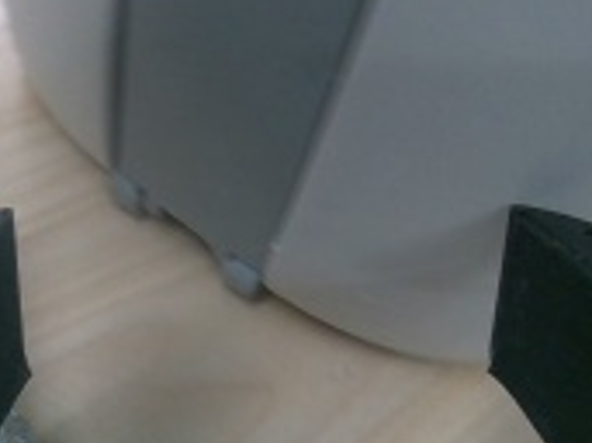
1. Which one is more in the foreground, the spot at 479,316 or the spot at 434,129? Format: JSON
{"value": "spot at 434,129"}
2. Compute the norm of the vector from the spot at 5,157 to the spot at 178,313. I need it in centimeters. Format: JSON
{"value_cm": 5.3}
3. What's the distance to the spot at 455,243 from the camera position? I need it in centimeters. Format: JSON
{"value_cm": 10.8}
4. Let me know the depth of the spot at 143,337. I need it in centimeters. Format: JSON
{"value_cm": 14.7}
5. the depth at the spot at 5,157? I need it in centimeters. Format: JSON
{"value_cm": 16.0}
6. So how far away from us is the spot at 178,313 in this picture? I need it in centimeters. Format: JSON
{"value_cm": 15.2}
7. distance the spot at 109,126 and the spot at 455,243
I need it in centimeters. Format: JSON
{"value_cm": 7.2}
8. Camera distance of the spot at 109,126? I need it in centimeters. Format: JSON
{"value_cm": 14.3}
